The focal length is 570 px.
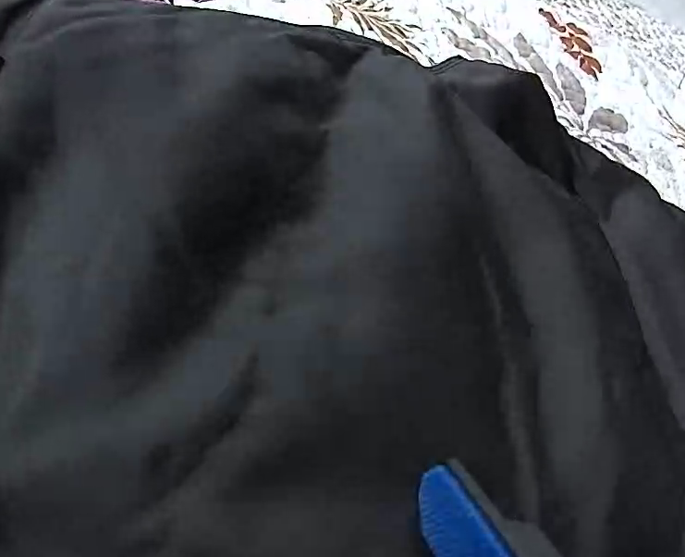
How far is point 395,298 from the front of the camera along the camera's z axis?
0.522ft

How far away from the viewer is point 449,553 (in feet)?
0.341

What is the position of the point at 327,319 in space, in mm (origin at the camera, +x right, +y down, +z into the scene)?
(-4, 11, 148)

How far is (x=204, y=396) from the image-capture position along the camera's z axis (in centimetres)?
12.6

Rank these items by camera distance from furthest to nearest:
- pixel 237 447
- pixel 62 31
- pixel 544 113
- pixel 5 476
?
pixel 544 113, pixel 62 31, pixel 237 447, pixel 5 476

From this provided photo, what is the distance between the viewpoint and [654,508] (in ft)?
0.529

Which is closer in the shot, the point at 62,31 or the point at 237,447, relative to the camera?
the point at 237,447

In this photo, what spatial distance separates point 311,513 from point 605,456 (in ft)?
0.326

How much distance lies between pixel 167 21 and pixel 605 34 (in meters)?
0.485

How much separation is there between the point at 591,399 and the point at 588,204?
108 millimetres

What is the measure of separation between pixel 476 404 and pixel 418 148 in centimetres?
8.9

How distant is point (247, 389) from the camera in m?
0.131

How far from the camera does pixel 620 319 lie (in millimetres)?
197

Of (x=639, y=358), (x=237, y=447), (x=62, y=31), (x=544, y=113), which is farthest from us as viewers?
(x=544, y=113)

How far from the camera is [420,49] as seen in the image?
0.360 m

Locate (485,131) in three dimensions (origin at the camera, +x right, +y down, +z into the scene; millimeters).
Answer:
(59, -57, 216)

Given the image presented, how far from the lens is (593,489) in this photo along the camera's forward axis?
15.5 centimetres

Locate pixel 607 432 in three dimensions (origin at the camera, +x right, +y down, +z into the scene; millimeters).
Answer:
(89, 46, 165)

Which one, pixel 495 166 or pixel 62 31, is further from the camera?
pixel 495 166

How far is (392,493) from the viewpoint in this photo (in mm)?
134

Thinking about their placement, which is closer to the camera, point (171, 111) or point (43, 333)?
point (43, 333)

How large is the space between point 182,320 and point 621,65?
1.623 ft

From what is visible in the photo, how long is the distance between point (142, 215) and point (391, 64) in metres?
0.133
